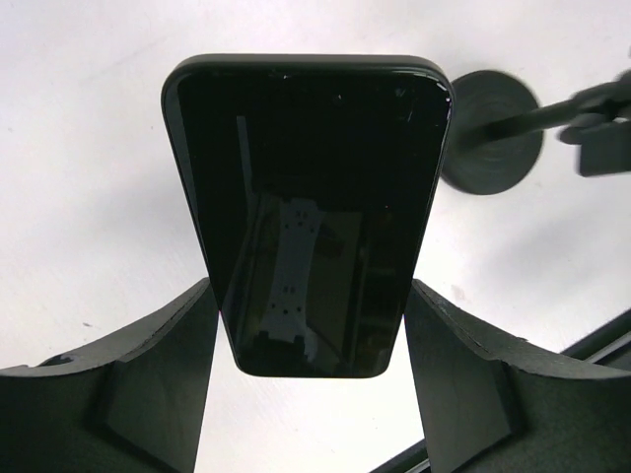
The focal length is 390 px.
Does a 10 centimetres opening suffice to grasp the phone across its width? Answer in JSON. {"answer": true}
Say the depth of the phone. [centimetres] Answer in JSON. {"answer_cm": 9.9}
